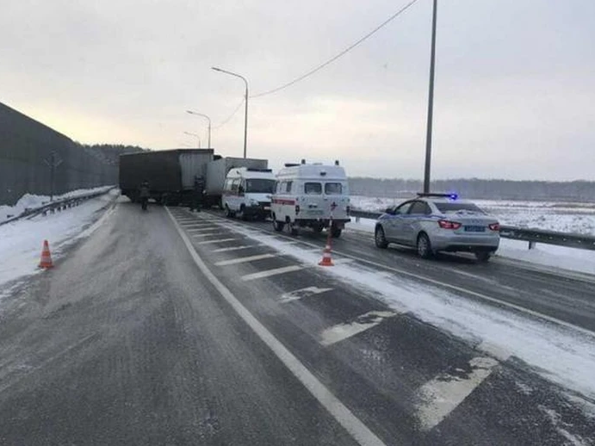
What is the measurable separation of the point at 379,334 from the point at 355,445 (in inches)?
120

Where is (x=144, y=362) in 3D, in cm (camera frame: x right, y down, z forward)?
(-147, 133, 565)

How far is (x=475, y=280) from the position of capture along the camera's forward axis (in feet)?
38.3

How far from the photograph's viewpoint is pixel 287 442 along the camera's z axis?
3.93 meters

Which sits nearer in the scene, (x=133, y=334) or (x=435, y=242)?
(x=133, y=334)

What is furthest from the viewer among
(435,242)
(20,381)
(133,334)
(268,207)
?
(268,207)

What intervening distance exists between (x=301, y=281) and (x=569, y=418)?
6.64m

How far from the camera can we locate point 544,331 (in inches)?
284

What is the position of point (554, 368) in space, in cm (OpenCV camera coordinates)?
(247, 140, 570)

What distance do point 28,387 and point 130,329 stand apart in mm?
2029

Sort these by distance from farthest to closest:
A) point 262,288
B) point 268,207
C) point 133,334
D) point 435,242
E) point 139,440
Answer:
point 268,207
point 435,242
point 262,288
point 133,334
point 139,440

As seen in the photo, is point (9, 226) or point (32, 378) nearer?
point (32, 378)

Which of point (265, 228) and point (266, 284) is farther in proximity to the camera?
point (265, 228)

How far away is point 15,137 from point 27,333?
23044mm

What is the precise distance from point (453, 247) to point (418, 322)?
7.74 m

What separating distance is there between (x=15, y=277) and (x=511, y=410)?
9.10m

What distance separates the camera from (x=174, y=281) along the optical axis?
10.5 m

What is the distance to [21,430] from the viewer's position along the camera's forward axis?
4054 mm

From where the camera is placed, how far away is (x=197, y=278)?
10.8 metres

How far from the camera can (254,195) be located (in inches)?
1144

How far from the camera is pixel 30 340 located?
252 inches

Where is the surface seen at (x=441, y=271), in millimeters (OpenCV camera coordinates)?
(3106, 1052, 12818)

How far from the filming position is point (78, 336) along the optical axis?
661 centimetres
